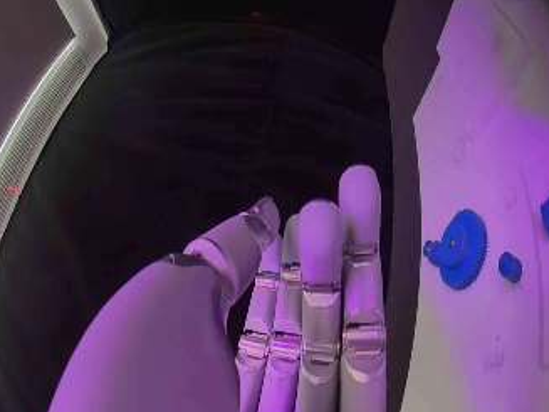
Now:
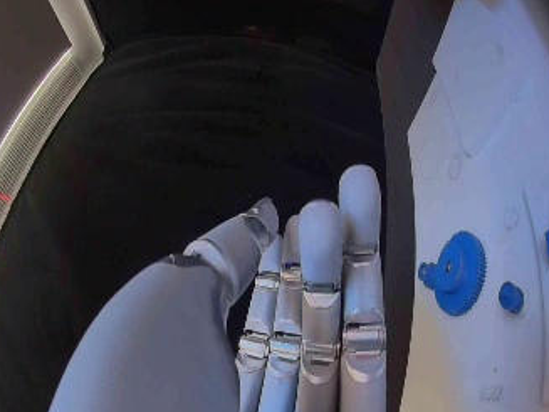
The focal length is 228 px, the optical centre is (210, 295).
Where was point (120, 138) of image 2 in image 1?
[126, 127]
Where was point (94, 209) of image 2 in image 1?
[102, 197]
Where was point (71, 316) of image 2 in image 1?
[81, 304]
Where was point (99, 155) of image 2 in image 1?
[106, 144]
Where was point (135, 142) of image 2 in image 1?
[141, 130]
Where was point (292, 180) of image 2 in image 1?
[300, 165]
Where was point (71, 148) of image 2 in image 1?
[77, 139]
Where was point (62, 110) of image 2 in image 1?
[67, 101]
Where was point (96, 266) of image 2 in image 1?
[105, 253]
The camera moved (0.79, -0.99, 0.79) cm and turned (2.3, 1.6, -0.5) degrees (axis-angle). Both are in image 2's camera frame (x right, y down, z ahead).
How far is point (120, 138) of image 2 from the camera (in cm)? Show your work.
Match in image 1: (126, 127)
Lens distortion: too large to triangulate
Depth ≈ 86.1 cm
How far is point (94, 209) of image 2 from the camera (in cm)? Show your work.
Match in image 1: (102, 197)
Lens distortion: too large to triangulate
Depth ≈ 77.6 cm
